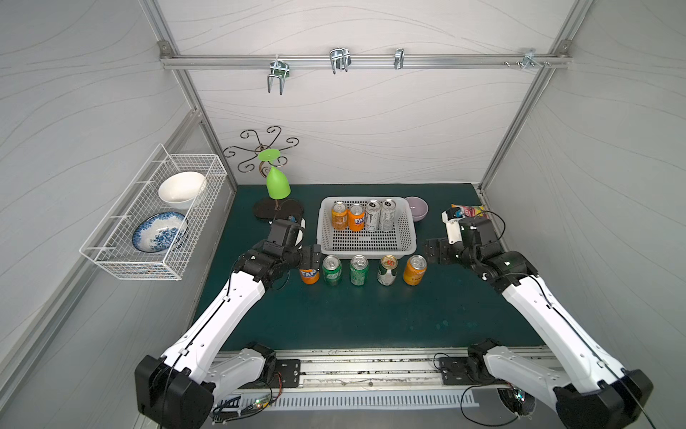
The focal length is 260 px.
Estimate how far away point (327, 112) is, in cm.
97.7
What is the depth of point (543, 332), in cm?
46.1
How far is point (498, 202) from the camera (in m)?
1.198
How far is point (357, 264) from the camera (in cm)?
86.0
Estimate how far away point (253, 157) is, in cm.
88.8
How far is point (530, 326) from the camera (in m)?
0.487
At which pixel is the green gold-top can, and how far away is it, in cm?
(387, 274), 86.3 cm
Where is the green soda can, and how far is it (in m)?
(332, 264), 0.857 m
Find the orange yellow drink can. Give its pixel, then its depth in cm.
(416, 266), 86.5 cm
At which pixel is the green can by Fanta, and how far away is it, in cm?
(359, 263), 86.3 cm
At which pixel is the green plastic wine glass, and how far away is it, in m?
(278, 185), 0.938 m
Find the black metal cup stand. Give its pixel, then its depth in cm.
(289, 210), 113.3 cm
